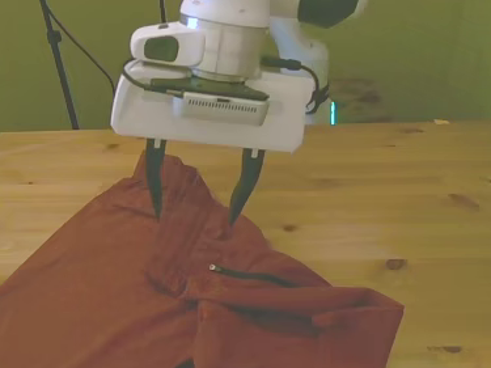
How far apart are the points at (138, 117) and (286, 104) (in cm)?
15.1
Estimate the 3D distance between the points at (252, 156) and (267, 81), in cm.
8.4
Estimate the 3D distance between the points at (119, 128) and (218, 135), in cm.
10.0
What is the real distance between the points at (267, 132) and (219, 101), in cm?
6.2
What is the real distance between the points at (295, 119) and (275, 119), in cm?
2.1
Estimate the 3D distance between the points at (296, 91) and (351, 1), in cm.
11.0
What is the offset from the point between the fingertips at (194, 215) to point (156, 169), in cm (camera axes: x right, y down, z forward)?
-3.8, -5.3, -4.1
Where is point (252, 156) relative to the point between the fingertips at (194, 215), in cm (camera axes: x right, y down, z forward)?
6.4, -6.7, -3.0
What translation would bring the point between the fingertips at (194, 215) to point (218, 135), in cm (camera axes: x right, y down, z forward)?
2.8, -8.8, -5.3
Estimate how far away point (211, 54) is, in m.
0.469
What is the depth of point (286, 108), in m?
0.527
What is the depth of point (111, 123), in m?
0.505
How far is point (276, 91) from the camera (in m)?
0.518
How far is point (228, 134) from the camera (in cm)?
52.8
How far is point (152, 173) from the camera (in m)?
0.540
